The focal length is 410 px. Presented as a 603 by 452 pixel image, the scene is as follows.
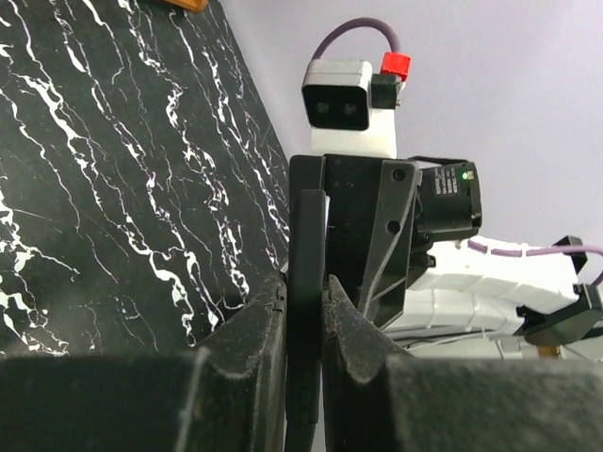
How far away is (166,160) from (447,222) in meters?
0.33

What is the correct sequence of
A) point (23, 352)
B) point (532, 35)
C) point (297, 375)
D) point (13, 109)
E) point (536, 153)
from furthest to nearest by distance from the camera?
1. point (536, 153)
2. point (532, 35)
3. point (13, 109)
4. point (23, 352)
5. point (297, 375)

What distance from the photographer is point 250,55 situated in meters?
0.72

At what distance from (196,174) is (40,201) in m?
0.21

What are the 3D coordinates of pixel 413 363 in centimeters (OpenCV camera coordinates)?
(0.9, 1.1, 3.3)

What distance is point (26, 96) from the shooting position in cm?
35.8

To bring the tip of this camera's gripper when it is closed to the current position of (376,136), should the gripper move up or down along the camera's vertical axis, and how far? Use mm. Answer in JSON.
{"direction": "up", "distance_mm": 79}

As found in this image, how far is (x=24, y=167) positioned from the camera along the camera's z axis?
13.46 inches

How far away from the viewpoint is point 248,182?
0.63 meters

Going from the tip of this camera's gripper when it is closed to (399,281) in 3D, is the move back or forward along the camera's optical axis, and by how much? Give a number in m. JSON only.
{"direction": "forward", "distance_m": 0.110}

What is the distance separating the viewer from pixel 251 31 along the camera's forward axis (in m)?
0.71

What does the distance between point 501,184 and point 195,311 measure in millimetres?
537

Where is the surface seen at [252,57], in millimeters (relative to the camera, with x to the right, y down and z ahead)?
(-86, -298, 725)

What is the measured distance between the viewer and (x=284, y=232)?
27.27 inches

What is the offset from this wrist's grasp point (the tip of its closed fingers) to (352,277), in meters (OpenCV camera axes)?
(0.033, 0.015, 0.120)

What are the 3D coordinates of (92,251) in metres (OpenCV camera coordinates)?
(-0.193, 0.024, 0.378)

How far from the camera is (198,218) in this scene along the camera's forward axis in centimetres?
51.4

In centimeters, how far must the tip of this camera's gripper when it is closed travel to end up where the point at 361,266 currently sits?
12.4

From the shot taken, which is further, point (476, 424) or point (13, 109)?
point (13, 109)

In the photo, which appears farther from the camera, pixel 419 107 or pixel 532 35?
pixel 419 107

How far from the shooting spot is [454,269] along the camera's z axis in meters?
0.41

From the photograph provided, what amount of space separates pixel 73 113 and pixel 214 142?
0.21 m

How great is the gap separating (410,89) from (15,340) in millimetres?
620

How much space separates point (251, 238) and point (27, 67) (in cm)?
33.2

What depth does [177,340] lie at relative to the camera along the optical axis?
439mm

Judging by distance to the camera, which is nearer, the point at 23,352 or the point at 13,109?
the point at 23,352

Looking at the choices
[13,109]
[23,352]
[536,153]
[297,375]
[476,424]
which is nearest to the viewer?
[476,424]
